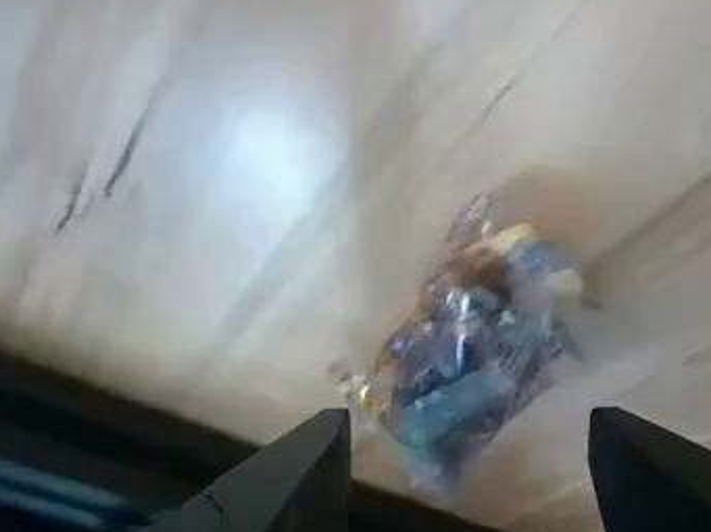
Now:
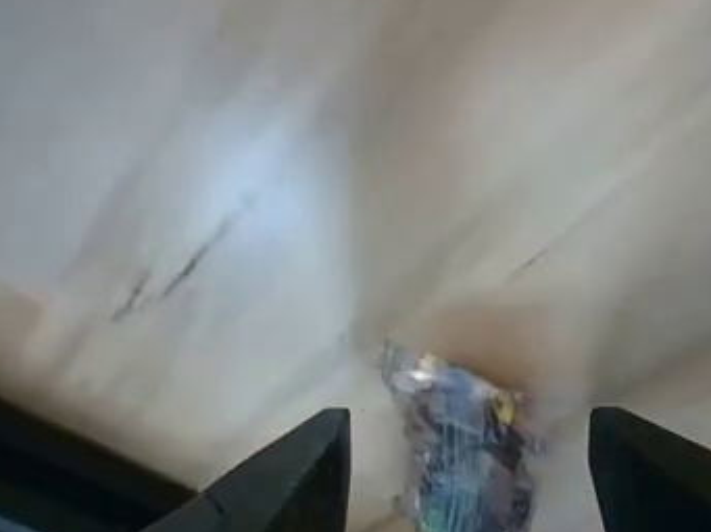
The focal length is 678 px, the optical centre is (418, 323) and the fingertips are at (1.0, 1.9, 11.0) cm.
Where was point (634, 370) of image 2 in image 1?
[631, 218]
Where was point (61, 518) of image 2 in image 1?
[44, 453]
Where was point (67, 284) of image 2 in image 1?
[1, 196]
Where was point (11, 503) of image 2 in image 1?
out of view
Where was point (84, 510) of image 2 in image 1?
[68, 444]
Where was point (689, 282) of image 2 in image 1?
[675, 106]
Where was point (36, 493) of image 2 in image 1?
[12, 428]
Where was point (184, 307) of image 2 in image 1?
[131, 206]
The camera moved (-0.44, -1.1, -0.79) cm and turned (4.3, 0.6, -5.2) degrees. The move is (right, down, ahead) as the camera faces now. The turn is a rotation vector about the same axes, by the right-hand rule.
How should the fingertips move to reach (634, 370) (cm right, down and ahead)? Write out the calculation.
In image 1: (631, 218)
Lens distortion: small
Corrected for the turn = (631, 218) rotated by (-4.3, -0.6, 5.2) degrees = (628, 289)
Parallax in y = 289 - 370 = -81 px
Pixels from centre = 289 - 323 = -34 px
Depth = (focal length * move down - pixels from centre * move ahead) / parallax = (678 * (-1.1) - (-34) * (-0.79)) / (-81) = (-745.8 - 26.86) / (-81) = -772.66 / (-81) = 9.5 cm
Right of the camera = (x - centre x) * depth / focal length = (634 - 418) * 9.5 / 678 = 3.0 cm
Down from the camera = (y - centre y) * depth / focal length = (370 - 323) * 9.5 / 678 = 0.7 cm
From the fingertips = (right, down, depth) - fingertips = (3.0, 0.7, 9.5) - (1.0, 1.9, 11.0) = (2.0, -1.2, -1.5) cm
Is that point where the fingertips would close? maybe
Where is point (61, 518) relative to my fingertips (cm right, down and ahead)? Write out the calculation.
In image 1: (44, 453)
Lens distortion: small
Corrected for the turn = (44, 453) rotated by (-4.3, -0.6, 5.2) degrees = (16, 472)
Parallax in y = 472 - 518 = -46 px
Pixels from centre = 472 - 323 = 149 px
Depth = (focal length * move down - pixels from centre * move ahead) / parallax = (678 * (-1.1) - 149 * (-0.79)) / (-46) = (-745.8 - (-117.71)) / (-46) = -628.09 / (-46) = 13.7 cm
Right of the camera = (x - centre x) * depth / focal length = (61 - 418) * 13.7 / 678 = -7.2 cm
Down from the camera = (y - centre y) * depth / focal length = (518 - 323) * 13.7 / 678 = 3.9 cm
From the fingertips = (right, down, depth) - fingertips = (-7.2, 3.9, 13.7) - (1.0, 1.9, 11.0) = (-8.2, 2.0, 2.7) cm
Is that point where the fingertips would close? no
